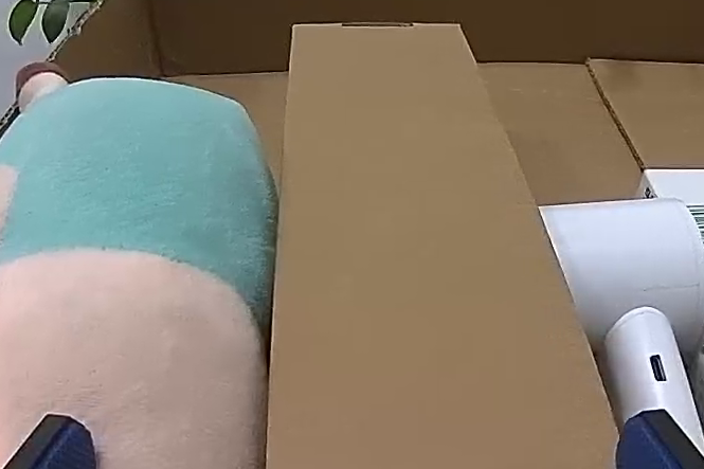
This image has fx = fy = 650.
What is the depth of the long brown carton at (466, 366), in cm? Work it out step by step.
True size: about 7.8 cm
Endpoints: (271, 366), (596, 366)
Apparent size = 596 - 271 = 325 px
Distance from the camera = focal length * true size / apparent size = 650 * 7.8 / 325 = 15.6 cm
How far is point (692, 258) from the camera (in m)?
0.189
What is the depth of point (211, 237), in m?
0.164
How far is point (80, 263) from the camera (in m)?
0.139
